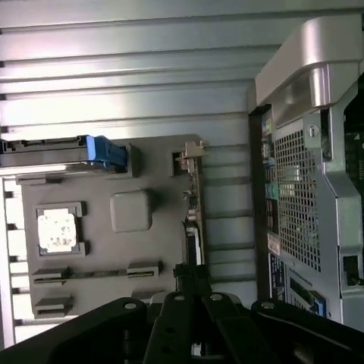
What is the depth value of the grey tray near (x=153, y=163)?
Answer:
The distance between the lens and the grey tray near (x=153, y=163) is 0.357 metres.
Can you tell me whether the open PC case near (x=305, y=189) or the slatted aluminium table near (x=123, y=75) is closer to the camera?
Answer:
Looking at the open PC case near (x=305, y=189) and the slatted aluminium table near (x=123, y=75), the camera sits closer to the open PC case.
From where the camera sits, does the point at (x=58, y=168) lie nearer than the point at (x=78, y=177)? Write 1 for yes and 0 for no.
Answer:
1
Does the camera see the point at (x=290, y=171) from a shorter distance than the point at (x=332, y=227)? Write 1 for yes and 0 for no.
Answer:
0
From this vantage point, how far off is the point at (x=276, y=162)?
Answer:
From the viewpoint of this photo, the point at (x=276, y=162) is 0.307 metres away.
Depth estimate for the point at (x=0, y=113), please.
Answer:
As far as I can tell, the point at (x=0, y=113) is 0.362 metres from the camera.
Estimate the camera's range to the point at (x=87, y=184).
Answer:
The distance between the lens and the point at (x=87, y=184) is 0.354 metres.
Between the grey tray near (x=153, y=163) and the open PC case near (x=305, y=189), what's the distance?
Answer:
The actual distance between the grey tray near (x=153, y=163) and the open PC case near (x=305, y=189) is close to 0.178 metres.
